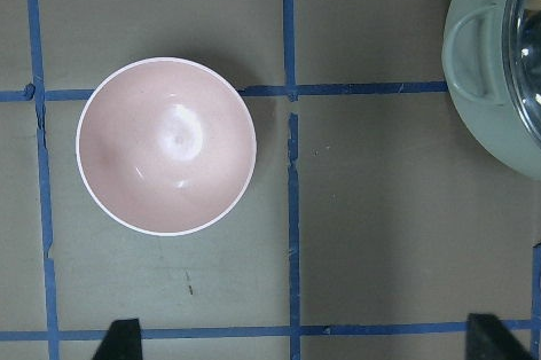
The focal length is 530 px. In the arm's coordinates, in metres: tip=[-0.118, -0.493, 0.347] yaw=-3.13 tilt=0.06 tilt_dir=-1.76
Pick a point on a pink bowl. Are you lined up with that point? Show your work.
Pink bowl: at (167, 135)
Where the gripper would land: (270, 181)
Gap right in the image: about -0.095 m
Gap up in the image: about 0.047 m
Image right, in the arm's axes = (cos(yaw), sin(yaw)) = (cos(-3.13), sin(-3.13)) = (-1.000, -0.012)
Image up, in the arm's axes = (-sin(yaw), cos(yaw)) = (0.012, -1.000)
Move = gap right * image right + gap up * image up = -0.095 * (-1.000, -0.012) + 0.047 * (0.012, -1.000) = (0.096, -0.046) m
New position = tip + move = (-0.118, -0.493) + (0.096, -0.046) = (-0.022, -0.539) m
Length of the move = sqrt(0.096^2 + (-0.046)^2) = 0.106 m
Lined up (within 0.02 m)? 0.106 >= 0.02, so no
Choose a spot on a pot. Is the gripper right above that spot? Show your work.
Pot: at (532, 53)
Where the gripper would land: (270, 181)
Gap right in the image: about 0.230 m
Gap up in the image: about 0.113 m
Image right, in the arm's axes = (cos(yaw), sin(yaw)) = (cos(-3.13), sin(-3.13)) = (-1.000, -0.012)
Image up, in the arm's axes = (-sin(yaw), cos(yaw)) = (0.012, -1.000)
Move = gap right * image right + gap up * image up = 0.230 * (-1.000, -0.012) + 0.113 * (0.012, -1.000) = (-0.229, -0.116) m
New position = tip + move = (-0.118, -0.493) + (-0.229, -0.116) = (-0.347, -0.609) m
Length of the move = sqrt((-0.229)^2 + (-0.116)^2) = 0.257 m
Lined up (within 0.02 m)? 0.257 >= 0.02, so no
